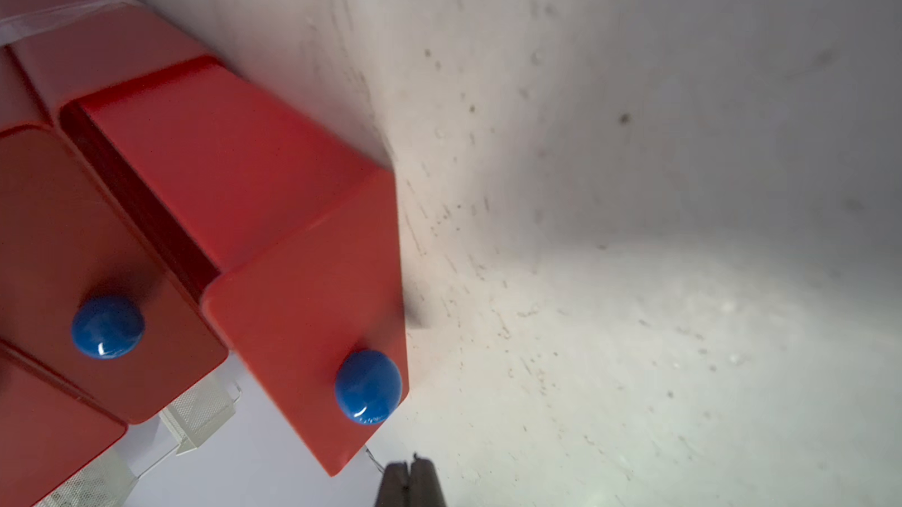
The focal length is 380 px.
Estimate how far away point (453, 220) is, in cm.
11.7
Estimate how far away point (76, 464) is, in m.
0.234
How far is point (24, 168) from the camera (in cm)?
14.8
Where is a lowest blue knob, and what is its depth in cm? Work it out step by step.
Pixel: (109, 321)
Opposite edges: (104, 297), (111, 358)
Span in the image = √((111 − 104)² + (358 − 297)²) = 61 px
Actual span ≈ 2.9 cm
Distance = focal length × actual span ÷ span in the image = 380 × 2.9 ÷ 61 = 18.1 cm
